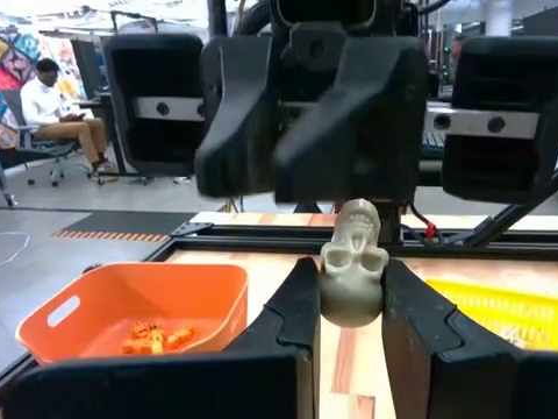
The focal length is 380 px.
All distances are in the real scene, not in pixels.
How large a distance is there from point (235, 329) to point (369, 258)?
0.311m

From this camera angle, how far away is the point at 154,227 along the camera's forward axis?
3034 mm

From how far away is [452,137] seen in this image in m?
0.150

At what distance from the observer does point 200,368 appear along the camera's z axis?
1.42 inches

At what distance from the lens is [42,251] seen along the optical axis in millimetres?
2799

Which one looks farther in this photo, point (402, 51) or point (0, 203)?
point (0, 203)

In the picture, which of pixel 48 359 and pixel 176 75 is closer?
pixel 176 75

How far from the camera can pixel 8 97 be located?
15.285ft

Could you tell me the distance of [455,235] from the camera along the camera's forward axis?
581 mm

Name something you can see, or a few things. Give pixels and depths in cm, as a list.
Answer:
- tan-grey skull trinket [352, 275]: 9.5 cm

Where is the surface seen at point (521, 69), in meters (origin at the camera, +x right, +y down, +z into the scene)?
(0.089, -0.052, 0.130)

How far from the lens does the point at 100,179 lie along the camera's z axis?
4407 millimetres

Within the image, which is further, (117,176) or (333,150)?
(117,176)

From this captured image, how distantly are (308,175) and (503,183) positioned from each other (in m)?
0.103

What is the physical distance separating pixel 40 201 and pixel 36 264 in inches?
60.24

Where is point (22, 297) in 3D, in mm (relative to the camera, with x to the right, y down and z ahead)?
(-1425, 493, 2237)

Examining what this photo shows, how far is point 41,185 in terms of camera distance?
4.447 meters

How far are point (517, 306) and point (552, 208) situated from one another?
2.880m
